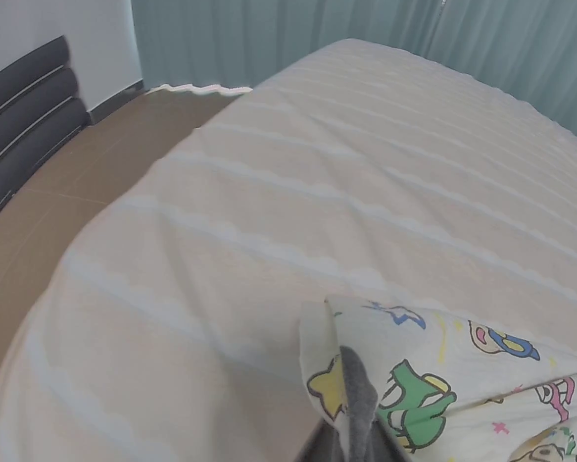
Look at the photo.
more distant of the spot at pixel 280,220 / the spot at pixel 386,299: spot at pixel 280,220
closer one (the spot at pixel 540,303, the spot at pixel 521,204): spot at pixel 540,303
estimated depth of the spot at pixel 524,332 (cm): 14.0
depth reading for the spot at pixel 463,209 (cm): 23.7
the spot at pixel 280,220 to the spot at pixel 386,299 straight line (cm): 10.7
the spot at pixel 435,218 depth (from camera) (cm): 22.4
